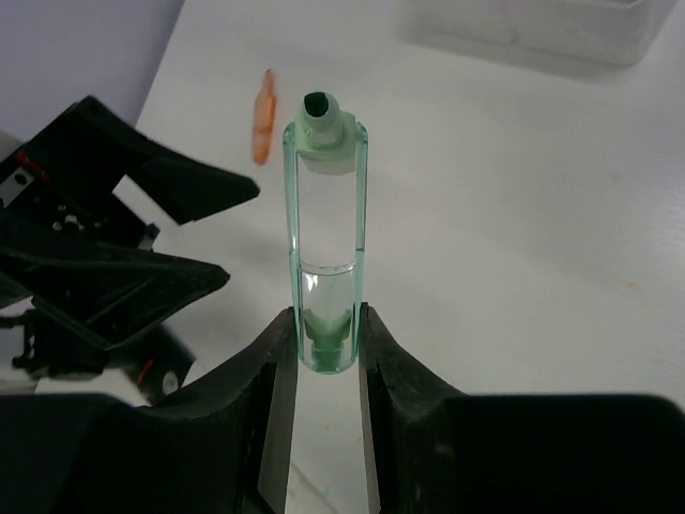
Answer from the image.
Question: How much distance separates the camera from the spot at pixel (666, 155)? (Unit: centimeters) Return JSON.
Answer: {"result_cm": 27.5}

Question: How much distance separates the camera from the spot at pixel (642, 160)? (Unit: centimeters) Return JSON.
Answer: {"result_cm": 28.2}

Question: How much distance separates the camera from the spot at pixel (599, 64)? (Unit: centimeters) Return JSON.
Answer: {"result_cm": 30.6}

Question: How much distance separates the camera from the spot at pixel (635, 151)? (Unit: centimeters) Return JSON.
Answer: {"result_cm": 28.6}

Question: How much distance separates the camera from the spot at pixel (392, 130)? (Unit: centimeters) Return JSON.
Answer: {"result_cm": 40.4}

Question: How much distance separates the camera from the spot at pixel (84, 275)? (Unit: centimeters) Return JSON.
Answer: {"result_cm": 21.3}

